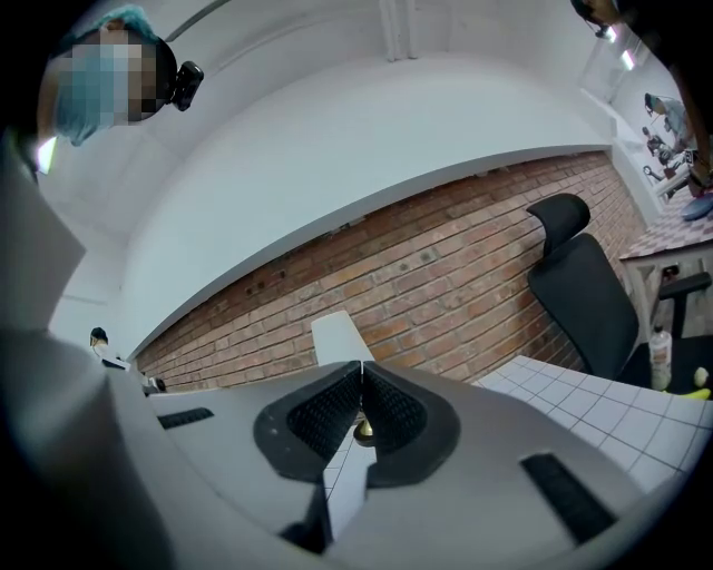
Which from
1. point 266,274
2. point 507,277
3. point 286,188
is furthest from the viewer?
point 266,274

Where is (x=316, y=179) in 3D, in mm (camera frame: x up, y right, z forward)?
(377, -160, 556)

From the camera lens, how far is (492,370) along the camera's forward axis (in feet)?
1.479

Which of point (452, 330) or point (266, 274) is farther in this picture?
point (266, 274)

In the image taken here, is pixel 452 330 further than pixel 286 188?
No

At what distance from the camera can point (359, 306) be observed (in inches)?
22.99

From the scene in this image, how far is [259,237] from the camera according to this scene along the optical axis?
555 mm

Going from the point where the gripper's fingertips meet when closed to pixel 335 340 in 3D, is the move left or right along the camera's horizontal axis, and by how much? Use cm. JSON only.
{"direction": "left", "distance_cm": 5.7}

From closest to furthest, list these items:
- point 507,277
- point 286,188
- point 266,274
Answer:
point 507,277
point 286,188
point 266,274

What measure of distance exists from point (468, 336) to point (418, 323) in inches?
7.08

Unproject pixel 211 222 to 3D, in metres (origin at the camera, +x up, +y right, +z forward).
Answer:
(0.299, -0.744, 0.652)

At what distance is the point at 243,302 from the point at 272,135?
0.925 metres

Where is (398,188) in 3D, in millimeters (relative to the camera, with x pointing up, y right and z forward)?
(314, 127, 517)

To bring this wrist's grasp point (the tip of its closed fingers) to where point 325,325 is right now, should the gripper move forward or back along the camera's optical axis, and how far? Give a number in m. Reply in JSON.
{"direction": "forward", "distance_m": 0.328}

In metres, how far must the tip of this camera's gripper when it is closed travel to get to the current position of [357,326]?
0.476

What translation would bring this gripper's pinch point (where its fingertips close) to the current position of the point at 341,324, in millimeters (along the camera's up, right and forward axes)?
(-61, -44, 336)

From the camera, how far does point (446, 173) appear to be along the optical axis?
505 millimetres

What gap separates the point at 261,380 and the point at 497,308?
96.3cm

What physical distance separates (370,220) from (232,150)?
42.46 inches

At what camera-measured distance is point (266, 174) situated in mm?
628

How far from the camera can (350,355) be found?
0.407 meters

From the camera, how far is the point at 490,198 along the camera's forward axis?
561mm

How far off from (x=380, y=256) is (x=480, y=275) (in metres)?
0.368

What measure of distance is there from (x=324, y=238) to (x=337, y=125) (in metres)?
0.560

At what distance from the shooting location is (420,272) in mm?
566

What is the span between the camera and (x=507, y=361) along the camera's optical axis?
17.52 inches

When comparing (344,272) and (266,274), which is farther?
(266,274)
